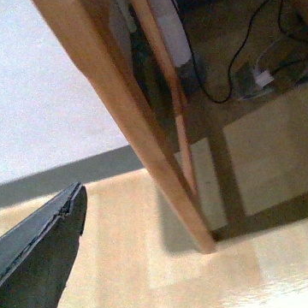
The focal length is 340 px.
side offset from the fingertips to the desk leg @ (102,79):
100 millimetres left
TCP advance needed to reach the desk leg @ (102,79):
249 millimetres
